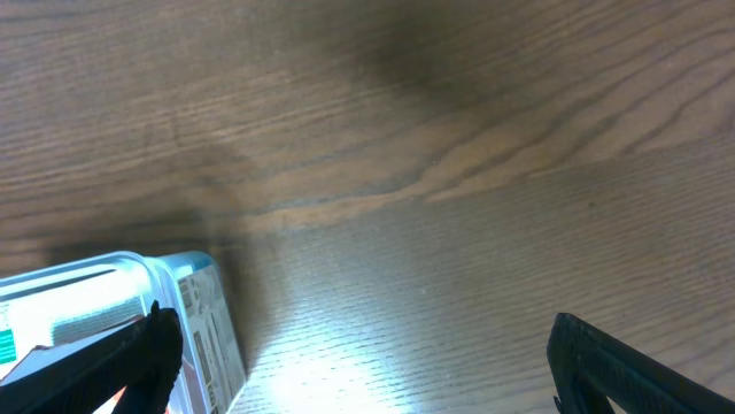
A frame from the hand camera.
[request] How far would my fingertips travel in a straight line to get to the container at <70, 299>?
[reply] The gap from the gripper tips to the container at <70, 299> is around 8.4 inches.
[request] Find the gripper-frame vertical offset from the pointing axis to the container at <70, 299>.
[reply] For the arm to point straight at the container at <70, 299>, its up/down shift in the gripper's frame is 2.8 inches down.
